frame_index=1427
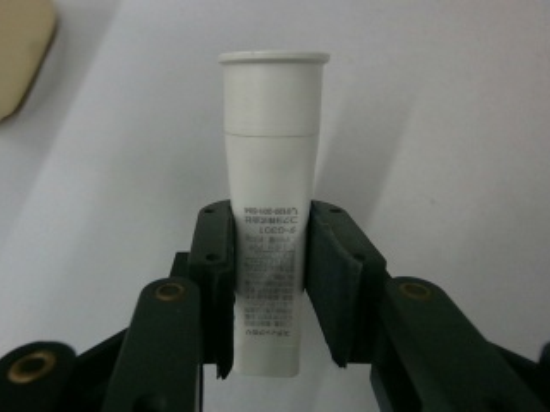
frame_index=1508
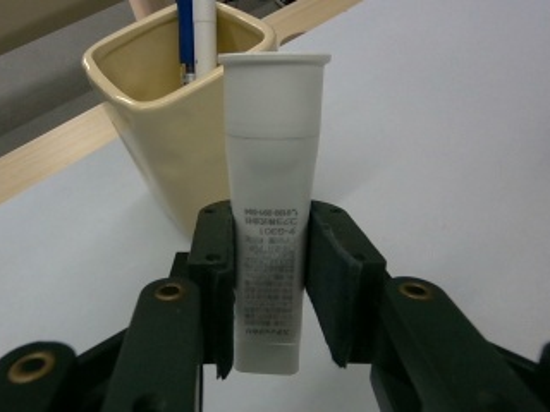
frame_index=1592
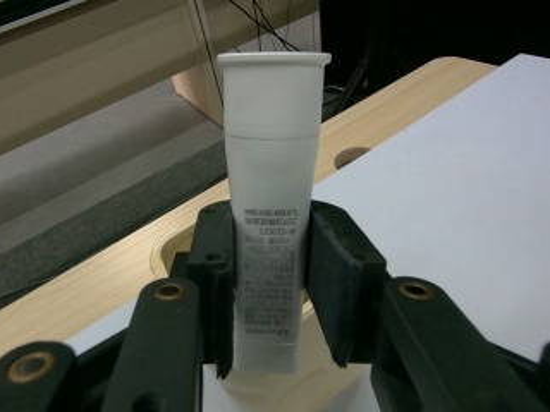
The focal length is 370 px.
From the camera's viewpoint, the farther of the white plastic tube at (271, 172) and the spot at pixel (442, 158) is the spot at pixel (442, 158).
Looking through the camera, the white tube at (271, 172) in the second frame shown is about 8.8 centimeters away.
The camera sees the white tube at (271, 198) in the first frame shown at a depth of 9.1 centimeters.
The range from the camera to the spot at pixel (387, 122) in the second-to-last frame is 29.9 centimeters.
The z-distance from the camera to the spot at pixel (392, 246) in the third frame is 30.1 centimeters.
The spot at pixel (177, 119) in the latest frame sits 196.2 centimeters from the camera.
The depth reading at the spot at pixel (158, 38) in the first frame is 18.3 centimeters.
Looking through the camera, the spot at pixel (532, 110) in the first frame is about 14.3 centimeters away.
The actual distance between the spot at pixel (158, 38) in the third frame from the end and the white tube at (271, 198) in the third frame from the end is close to 13.7 centimeters.
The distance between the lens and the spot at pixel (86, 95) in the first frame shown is 18.5 centimeters.
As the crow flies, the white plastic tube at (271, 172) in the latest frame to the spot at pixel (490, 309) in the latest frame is 22.9 centimeters.
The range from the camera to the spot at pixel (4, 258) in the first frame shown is 17.5 centimeters.
